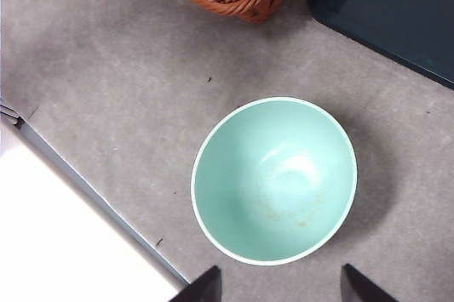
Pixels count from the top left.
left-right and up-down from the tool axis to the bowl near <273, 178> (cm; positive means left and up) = 0.5, -3.8
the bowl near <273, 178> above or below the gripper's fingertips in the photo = above
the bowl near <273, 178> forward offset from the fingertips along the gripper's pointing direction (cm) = 19.7
